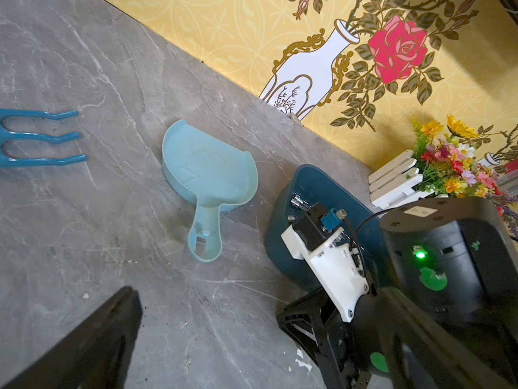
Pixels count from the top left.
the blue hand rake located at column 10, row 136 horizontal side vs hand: Left.
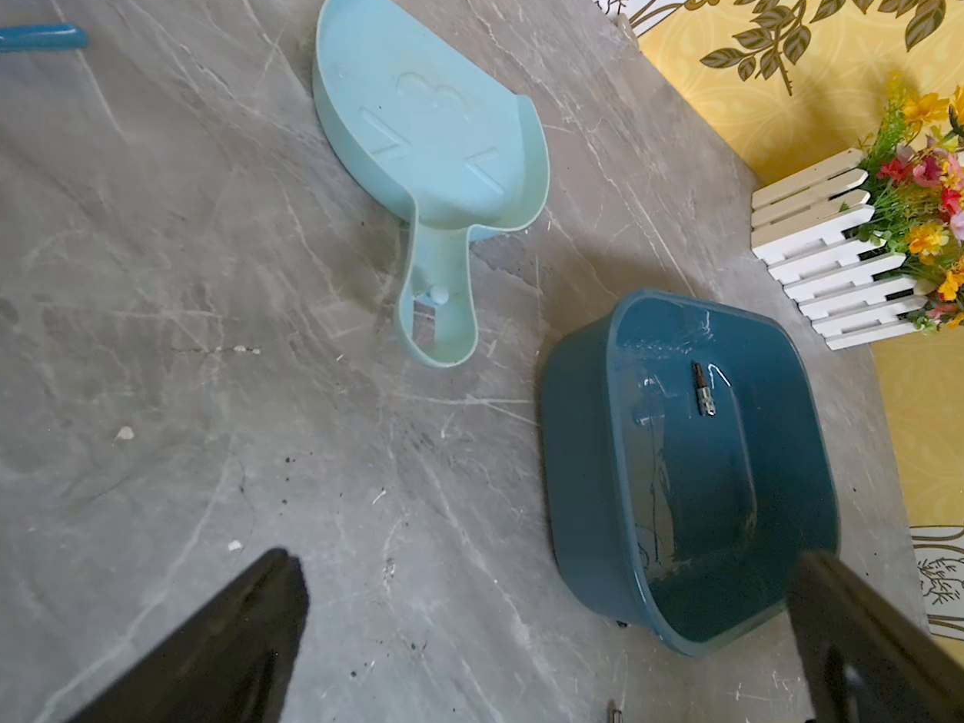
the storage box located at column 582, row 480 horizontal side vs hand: Right.
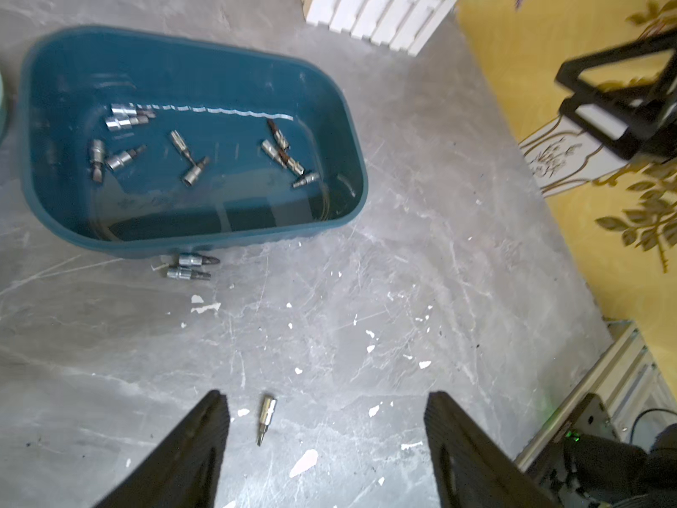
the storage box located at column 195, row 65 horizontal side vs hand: Left.
